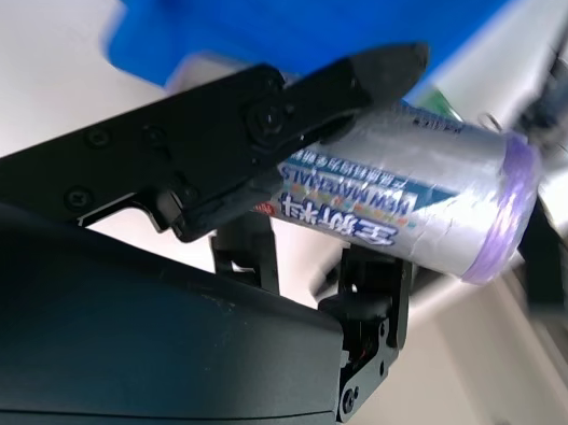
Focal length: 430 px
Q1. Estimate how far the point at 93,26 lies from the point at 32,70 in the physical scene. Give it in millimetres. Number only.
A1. 47

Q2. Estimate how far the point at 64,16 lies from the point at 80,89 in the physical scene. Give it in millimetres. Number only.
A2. 47

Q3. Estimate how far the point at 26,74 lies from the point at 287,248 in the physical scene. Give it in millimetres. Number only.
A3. 287

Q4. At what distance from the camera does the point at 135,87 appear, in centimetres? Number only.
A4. 28.0

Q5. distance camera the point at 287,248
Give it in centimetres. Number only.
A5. 46.7

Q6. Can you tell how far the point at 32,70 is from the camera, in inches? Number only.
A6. 10.2

